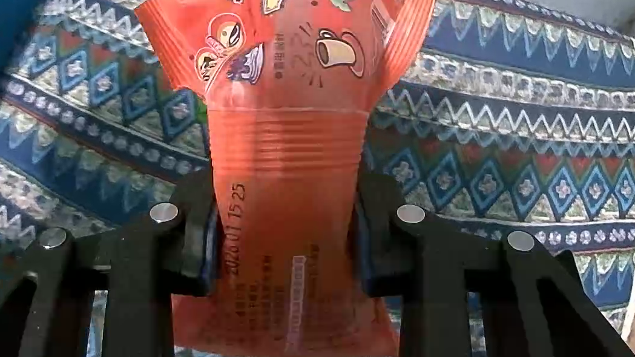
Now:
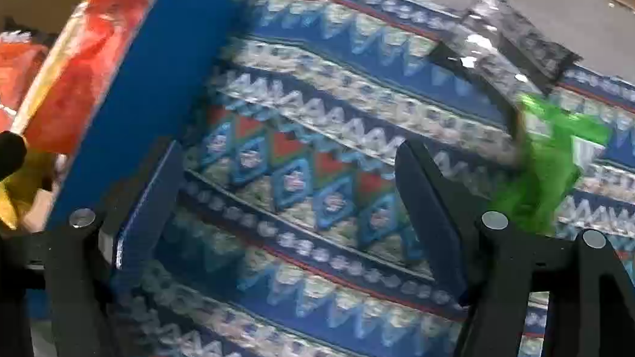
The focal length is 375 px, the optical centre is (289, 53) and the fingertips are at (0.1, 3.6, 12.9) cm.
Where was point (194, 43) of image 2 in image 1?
out of view
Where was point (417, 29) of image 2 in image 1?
out of view
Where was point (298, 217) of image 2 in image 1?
[76, 98]
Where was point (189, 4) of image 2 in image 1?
out of view
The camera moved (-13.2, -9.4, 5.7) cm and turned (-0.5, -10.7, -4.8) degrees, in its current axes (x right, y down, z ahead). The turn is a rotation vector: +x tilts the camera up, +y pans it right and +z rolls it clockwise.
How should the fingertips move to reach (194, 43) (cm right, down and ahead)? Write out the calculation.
Match in image 1: out of view, so can't triangulate
Depth by eye ≈ 28.2 cm
Right of the camera ≈ -7.3 cm
Down from the camera ≈ -0.8 cm
Offset = (right, down, depth) − fingertips = (-7.3, -0.8, 28.2) − (0.1, 3.6, 12.9) = (-7.4, -4.4, 15.3) cm
If I closed now, would that point be between the fingertips? no
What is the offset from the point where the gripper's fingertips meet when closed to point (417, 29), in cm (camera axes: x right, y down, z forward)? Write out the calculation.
Match in image 1: out of view, so can't triangulate
Depth by eye ≈ 29.1 cm
Right of the camera ≈ 10.4 cm
Down from the camera ≈ -1.9 cm
Offset = (right, down, depth) − fingertips = (10.4, -1.9, 29.1) − (0.1, 3.6, 12.9) = (10.3, -5.5, 16.2) cm
If I closed now, would that point be between the fingertips? no
